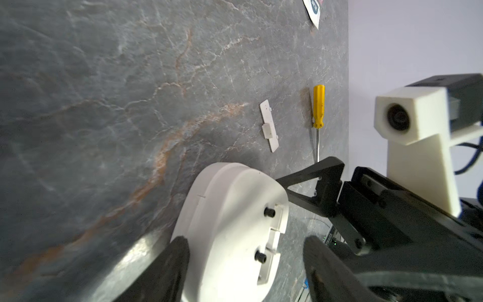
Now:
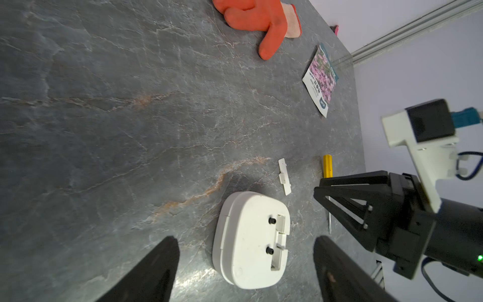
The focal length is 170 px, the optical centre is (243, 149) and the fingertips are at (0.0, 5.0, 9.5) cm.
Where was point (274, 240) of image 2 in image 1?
[265, 240]
